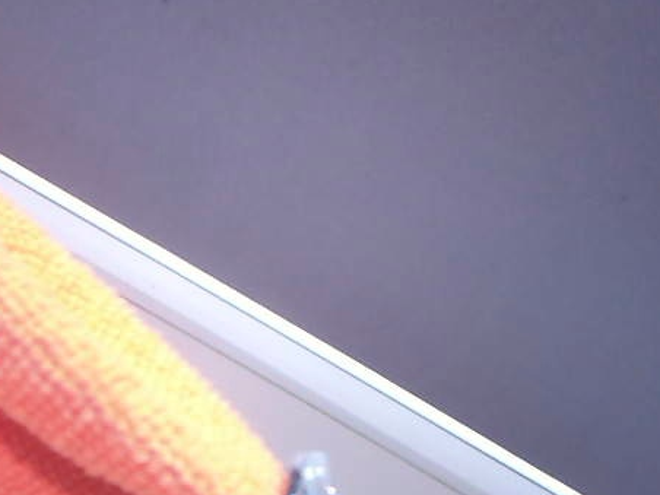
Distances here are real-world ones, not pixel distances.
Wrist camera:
1. What's the as-the-crow-flies distance from point (554, 354) to point (321, 212)?
~6.9 inches
2. please estimate depth for point (484, 190)
~14.9 inches
3. Would you say point (554, 354) or point (650, 129) is farther from the camera?
point (554, 354)
